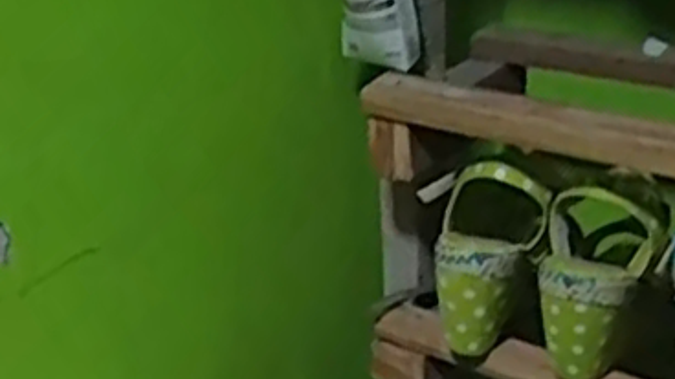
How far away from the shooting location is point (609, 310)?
742 mm

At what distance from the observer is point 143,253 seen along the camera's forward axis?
0.795 m

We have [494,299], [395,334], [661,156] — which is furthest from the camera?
[395,334]

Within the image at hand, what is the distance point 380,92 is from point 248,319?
0.217m

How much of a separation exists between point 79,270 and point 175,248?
0.095 metres

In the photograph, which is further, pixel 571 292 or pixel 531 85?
pixel 531 85

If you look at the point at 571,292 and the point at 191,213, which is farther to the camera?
the point at 191,213

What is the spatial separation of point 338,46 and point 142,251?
22.0 cm

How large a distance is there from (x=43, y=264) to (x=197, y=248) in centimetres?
15.8

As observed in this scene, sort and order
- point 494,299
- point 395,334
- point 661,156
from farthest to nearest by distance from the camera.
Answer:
point 395,334, point 494,299, point 661,156

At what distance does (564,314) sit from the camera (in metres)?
0.756

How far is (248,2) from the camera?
2.662ft

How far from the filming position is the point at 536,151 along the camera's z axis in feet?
2.523

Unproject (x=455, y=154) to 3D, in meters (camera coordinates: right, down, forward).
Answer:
(0.087, -0.026, 0.815)

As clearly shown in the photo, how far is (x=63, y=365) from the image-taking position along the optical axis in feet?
2.395

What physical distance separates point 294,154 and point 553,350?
25.8 cm

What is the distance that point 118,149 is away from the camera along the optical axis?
0.757 m

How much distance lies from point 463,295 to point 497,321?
3.9 cm

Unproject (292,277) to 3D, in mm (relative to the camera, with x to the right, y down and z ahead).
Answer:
(-37, 73, 914)

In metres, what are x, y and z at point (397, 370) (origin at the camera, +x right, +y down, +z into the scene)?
(0.047, 0.143, 0.873)

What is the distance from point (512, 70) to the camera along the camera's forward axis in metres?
0.935

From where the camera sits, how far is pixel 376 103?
2.658 ft
